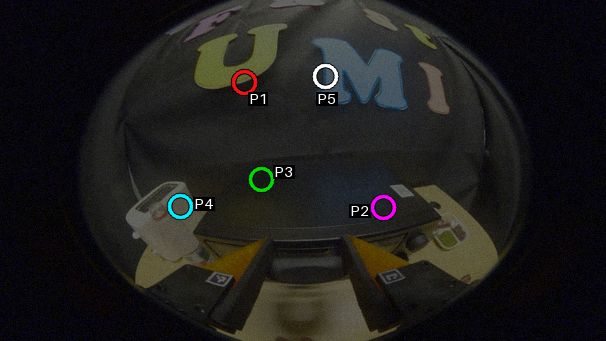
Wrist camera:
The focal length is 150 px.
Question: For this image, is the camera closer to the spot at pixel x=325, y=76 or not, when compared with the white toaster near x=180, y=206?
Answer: no

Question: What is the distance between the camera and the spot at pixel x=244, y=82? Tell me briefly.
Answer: The depth is 0.338 m.

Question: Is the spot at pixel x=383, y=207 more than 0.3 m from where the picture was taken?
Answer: no

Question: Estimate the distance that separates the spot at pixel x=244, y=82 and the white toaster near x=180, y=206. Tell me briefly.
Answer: I'd say 0.429 m.

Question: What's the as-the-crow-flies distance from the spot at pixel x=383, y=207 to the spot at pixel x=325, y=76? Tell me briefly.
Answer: Roughly 0.421 m.

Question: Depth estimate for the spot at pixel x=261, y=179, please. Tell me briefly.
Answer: 0.272 m or so.

